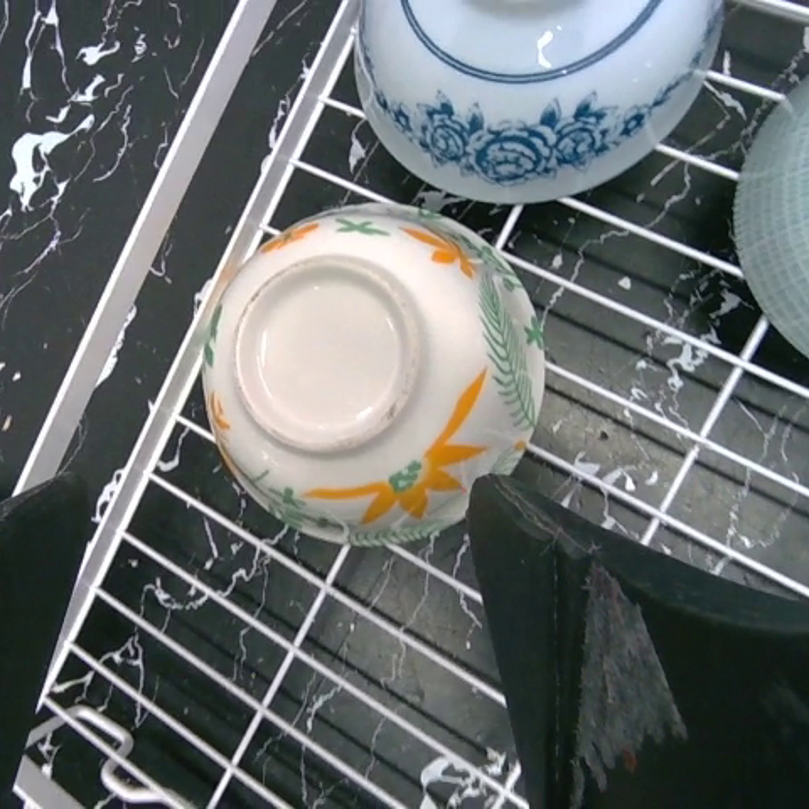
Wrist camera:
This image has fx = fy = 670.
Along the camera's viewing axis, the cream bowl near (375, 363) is 18.0 cm out.
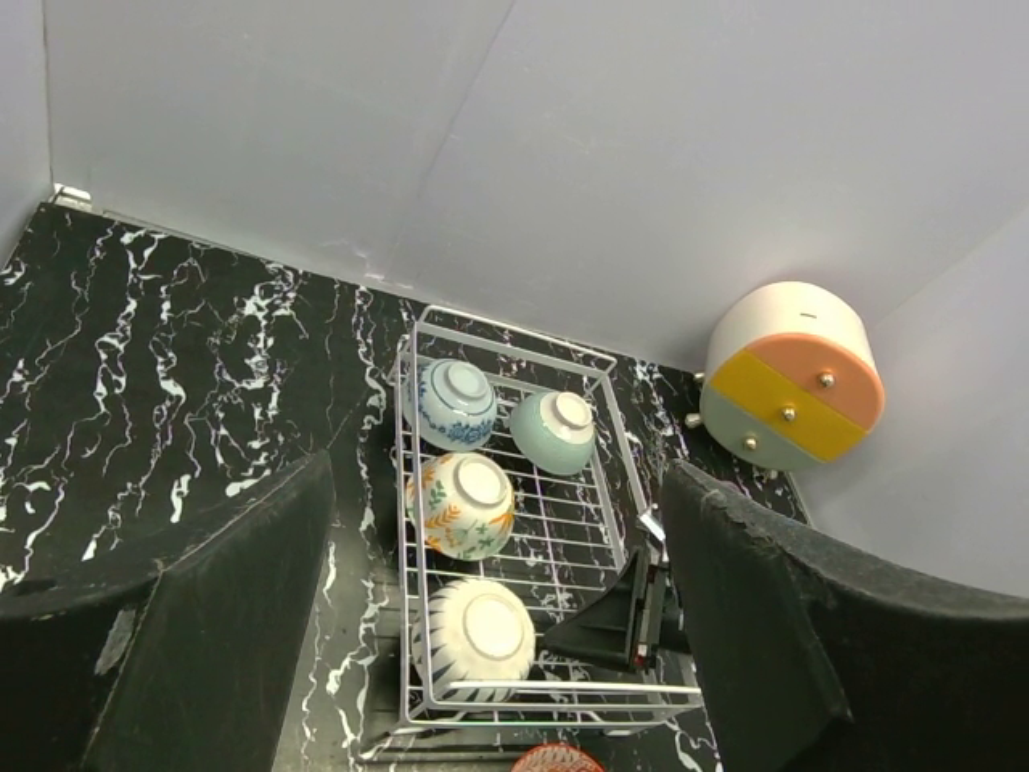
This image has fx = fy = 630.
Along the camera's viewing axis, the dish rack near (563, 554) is 73.4 cm out.
